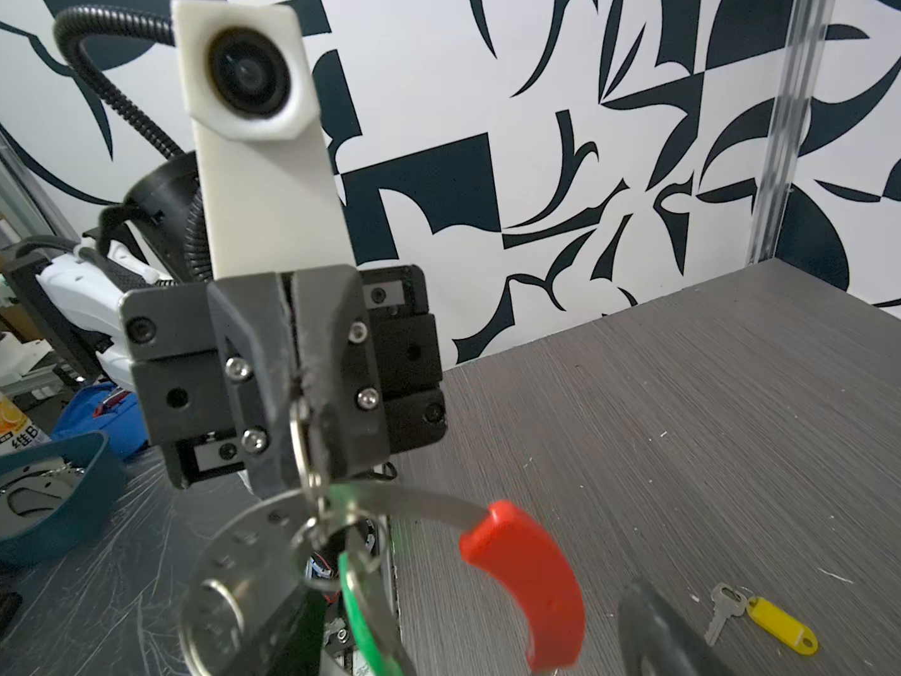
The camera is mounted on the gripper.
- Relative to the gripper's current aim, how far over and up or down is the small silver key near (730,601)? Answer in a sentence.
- Pointing the fingers straight at the small silver key near (730,601) calls for a shift of 221 millimeters right and 246 millimeters down.
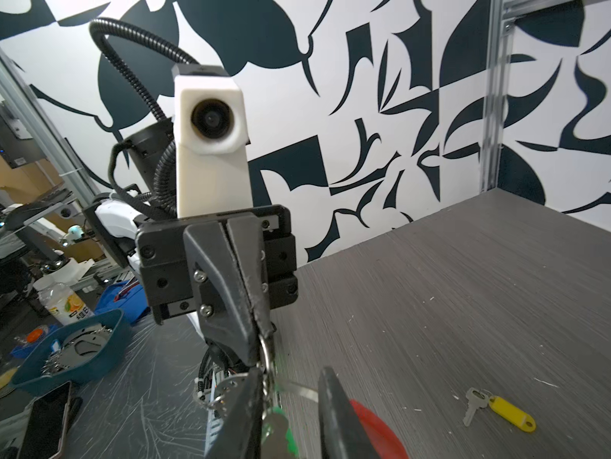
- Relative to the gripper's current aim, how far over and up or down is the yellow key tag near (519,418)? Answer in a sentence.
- Pointing the fingers straight at the yellow key tag near (519,418) calls for a shift of 294 millimeters right and 258 millimeters down.
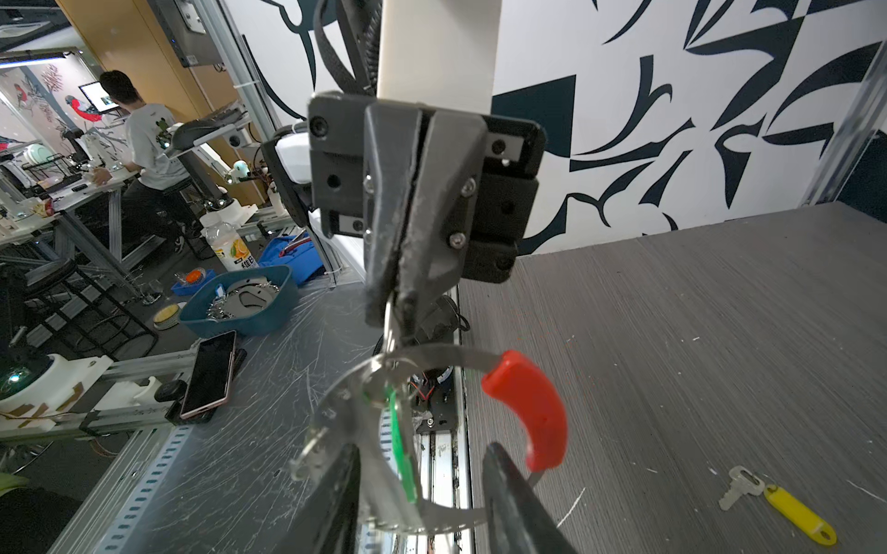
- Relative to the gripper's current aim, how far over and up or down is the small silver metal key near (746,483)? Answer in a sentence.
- Pointing the fingers straight at the small silver metal key near (746,483) calls for a shift of 333 millimeters right and 228 millimeters down.
